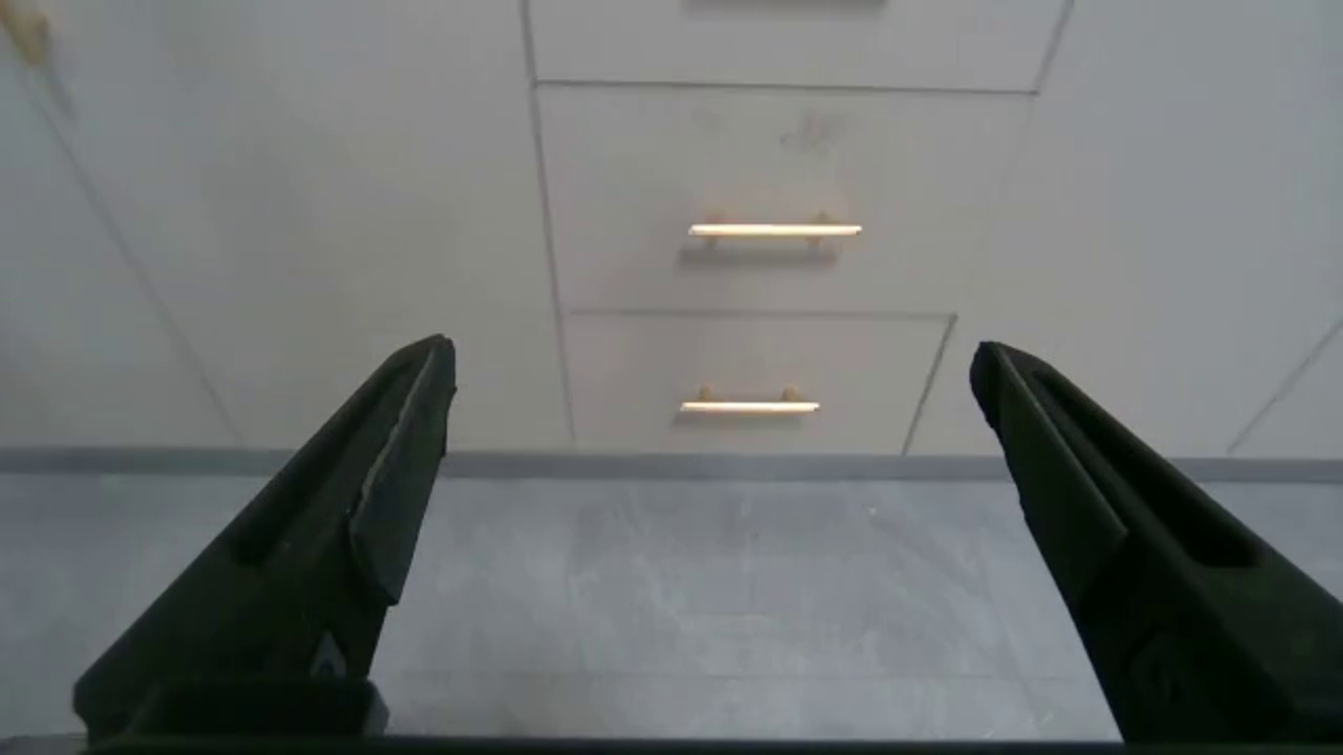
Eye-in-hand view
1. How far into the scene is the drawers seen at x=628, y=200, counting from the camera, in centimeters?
64.4
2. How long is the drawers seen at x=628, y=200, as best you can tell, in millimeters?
426
